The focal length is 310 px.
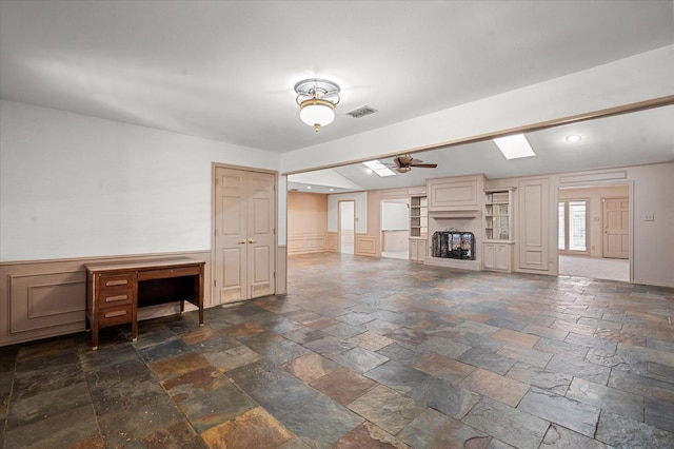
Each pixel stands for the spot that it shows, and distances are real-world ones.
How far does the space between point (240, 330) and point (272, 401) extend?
5.11ft

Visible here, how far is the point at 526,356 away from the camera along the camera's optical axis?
2.98 meters

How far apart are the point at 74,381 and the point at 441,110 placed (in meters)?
4.11

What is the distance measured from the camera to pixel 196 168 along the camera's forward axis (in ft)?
14.6

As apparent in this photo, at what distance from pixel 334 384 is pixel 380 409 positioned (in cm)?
46

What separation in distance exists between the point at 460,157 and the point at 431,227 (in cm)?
247

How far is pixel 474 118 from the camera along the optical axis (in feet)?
10.0

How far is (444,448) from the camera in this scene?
177cm

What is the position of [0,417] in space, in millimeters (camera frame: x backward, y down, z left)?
(-2039, 1254, 2183)

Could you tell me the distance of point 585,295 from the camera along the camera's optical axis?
537 cm

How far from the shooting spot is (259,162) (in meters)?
5.15

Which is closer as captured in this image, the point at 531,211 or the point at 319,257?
the point at 531,211

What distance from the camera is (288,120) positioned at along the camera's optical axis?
3699 millimetres

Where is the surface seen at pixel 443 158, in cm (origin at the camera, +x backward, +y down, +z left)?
(-768, -161, -261)

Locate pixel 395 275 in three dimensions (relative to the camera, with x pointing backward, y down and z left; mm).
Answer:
(-7301, 1187, -1358)

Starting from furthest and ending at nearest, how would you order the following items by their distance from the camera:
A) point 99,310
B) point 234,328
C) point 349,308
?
1. point 349,308
2. point 234,328
3. point 99,310

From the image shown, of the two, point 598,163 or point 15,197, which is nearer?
point 15,197

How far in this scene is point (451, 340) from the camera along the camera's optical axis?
3.35 m

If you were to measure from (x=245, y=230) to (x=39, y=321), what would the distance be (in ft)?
8.41

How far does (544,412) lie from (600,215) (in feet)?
36.2

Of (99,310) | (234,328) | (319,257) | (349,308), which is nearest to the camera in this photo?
(99,310)

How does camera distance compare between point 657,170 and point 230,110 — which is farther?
point 657,170

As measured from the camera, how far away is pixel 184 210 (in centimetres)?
434
